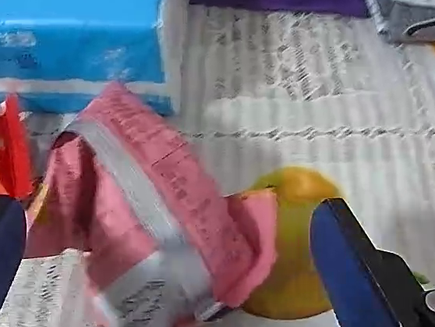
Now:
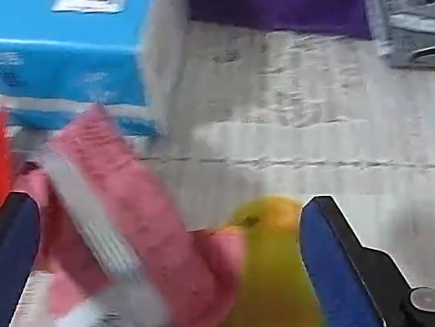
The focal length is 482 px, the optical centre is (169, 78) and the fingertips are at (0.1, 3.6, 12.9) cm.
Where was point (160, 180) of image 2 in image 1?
[191, 149]
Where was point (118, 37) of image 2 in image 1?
[136, 14]
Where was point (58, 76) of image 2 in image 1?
[77, 54]
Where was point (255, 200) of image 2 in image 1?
[273, 171]
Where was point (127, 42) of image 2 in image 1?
[147, 18]
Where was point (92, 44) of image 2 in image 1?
[111, 21]
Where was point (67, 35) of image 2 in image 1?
[84, 14]
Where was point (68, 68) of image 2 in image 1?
[87, 46]
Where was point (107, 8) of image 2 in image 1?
out of view
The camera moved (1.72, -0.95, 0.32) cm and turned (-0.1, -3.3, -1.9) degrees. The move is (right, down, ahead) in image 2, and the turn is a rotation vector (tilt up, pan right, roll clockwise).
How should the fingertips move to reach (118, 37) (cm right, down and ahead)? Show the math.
Same point in image 1: (136, 14)
Lens distortion: small
Without the rotation = (136, 14) rotated by (0.1, 3.3, 1.9) degrees = (166, 13)
Disparity in x = 166 - 118 = 48 px
Pixels from centre = 166 - 169 = -3 px
Depth = (focal length · move right - pixels from centre · move ahead) / disparity = (482 · 1.72 - (-3) · 0.32) / 48 = (829.04 - (-0.96)) / 48 = 830 / 48 = 17.3 cm
Right of the camera = (x - centre x) · depth / focal length = (118 - 169) · 17.3 / 482 = -1.8 cm
Down from the camera = (y - centre y) · depth / focal length = (37 - 78) · 17.3 / 482 = -1.5 cm
Offset = (right, down, depth) - fingertips = (-1.8, -1.5, 17.3) - (0.1, 3.6, 12.9) = (-1.9, -5.1, 4.4) cm
Between the fingers? no
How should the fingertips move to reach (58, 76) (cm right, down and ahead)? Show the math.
Same point in image 1: (77, 54)
Lens distortion: small
Without the rotation = (77, 54) rotated by (0.1, 3.3, 1.9) degrees = (106, 51)
Disparity in x = 106 - 58 = 48 px
Pixels from centre = 106 - 169 = -63 px
Depth = (focal length · move right - pixels from centre · move ahead) / disparity = (482 · 1.72 - (-63) · 0.32) / 48 = (829.04 - (-20.16)) / 48 = 849.2 / 48 = 17.7 cm
Right of the camera = (x - centre x) · depth / focal length = (58 - 169) · 17.7 / 482 = -4.1 cm
Down from the camera = (y - centre y) · depth / focal length = (76 - 78) · 17.7 / 482 = -0.1 cm
Offset = (right, down, depth) - fingertips = (-4.1, -0.1, 17.7) - (0.1, 3.6, 12.9) = (-4.2, -3.7, 4.8) cm
Between the fingers? no
